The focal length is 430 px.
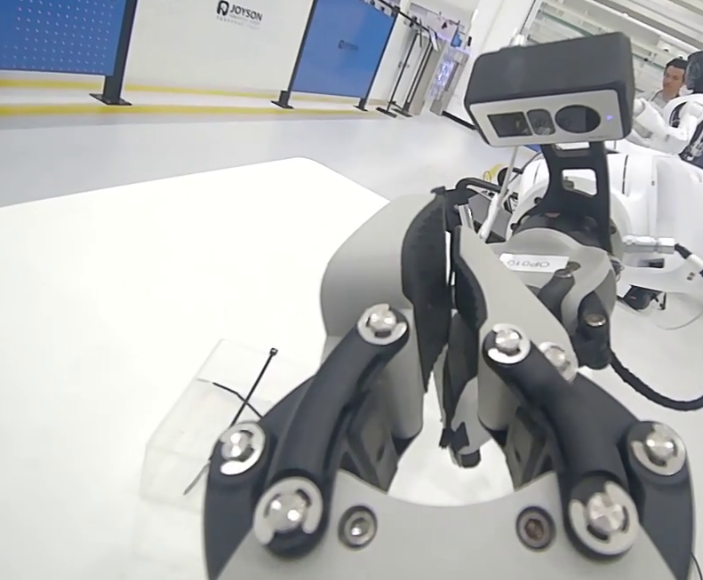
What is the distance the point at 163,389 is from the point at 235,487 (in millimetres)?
276

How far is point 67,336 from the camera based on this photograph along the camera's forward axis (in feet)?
1.119

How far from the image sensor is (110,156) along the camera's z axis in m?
1.970

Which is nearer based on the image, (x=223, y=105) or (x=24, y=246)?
(x=24, y=246)

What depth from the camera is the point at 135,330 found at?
0.364 m

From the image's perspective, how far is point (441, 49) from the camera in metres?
4.471

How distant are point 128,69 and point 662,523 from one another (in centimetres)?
296.5

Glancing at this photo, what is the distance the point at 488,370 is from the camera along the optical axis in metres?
0.085

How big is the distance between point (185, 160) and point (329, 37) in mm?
1959

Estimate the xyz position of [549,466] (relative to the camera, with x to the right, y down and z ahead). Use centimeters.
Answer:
(3.4, 3.1, 7.3)

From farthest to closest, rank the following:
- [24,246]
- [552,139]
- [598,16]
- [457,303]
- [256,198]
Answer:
[598,16], [256,198], [24,246], [552,139], [457,303]

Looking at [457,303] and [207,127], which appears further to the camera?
[207,127]

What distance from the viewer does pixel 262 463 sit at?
0.264 ft

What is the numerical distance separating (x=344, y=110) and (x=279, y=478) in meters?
4.431

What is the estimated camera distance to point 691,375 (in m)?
1.873

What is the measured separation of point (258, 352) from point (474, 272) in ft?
0.992

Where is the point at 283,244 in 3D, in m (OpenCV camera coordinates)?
(-0.081, -0.056, 0.541)

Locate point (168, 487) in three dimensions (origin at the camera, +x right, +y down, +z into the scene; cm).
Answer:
(-10.2, 11.1, 27.9)

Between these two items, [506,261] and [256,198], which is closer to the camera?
[506,261]

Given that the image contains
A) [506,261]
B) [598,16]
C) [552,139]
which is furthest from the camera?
[598,16]

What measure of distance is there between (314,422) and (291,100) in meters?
3.960

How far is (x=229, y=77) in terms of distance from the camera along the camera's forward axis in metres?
2.945

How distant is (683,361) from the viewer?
195.0 cm
